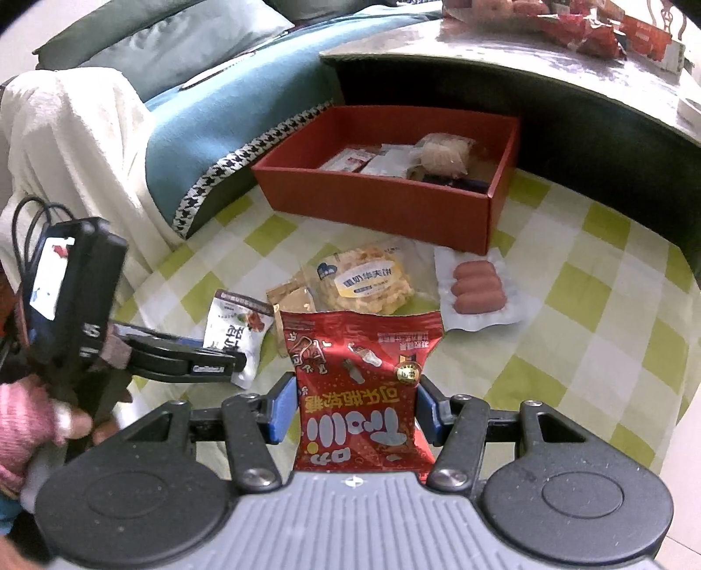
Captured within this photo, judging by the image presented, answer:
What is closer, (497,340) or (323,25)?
(497,340)

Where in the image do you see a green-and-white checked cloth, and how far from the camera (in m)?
[592,307], 0.234 m

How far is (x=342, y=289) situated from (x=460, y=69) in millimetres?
304

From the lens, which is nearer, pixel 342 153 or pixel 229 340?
pixel 229 340

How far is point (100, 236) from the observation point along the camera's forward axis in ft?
0.428

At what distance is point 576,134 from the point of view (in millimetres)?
264

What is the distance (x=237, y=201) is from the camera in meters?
0.448

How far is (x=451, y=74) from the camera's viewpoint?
0.318 m

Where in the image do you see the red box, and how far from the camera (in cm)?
(373, 207), 31.8 cm

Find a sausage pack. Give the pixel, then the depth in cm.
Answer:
[478,287], 26.1 cm

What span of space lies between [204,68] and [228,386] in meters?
0.919

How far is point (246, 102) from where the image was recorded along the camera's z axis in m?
0.382

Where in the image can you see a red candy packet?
(363, 385)

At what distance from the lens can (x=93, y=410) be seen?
148mm

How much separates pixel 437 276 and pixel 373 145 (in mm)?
275

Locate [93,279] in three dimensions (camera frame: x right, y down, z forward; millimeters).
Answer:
(-138, -14, 133)

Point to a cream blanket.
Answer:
[79,144]

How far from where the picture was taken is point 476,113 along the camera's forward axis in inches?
13.19

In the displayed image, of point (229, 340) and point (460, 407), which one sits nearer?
point (460, 407)

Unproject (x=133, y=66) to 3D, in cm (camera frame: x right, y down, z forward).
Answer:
(-60.8, -65.8, 55.9)

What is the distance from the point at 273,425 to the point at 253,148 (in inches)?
16.59

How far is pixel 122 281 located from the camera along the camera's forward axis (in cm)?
39.0
